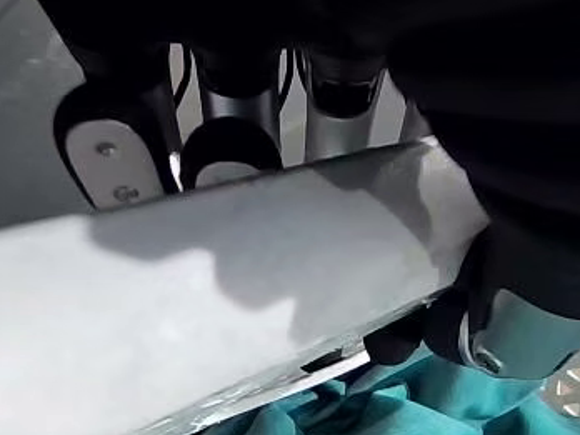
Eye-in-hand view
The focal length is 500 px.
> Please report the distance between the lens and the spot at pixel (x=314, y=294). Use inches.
About 2.8 inches from the camera.
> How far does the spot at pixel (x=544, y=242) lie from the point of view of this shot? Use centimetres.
Maybe 6.6 centimetres.
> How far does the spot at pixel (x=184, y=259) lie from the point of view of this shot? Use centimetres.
It's about 6.8 centimetres away.
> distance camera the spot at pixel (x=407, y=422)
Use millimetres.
I'd estimate 111 millimetres.
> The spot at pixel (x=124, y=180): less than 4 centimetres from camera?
No
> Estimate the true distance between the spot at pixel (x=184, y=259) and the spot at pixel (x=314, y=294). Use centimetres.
About 1.8 centimetres apart.
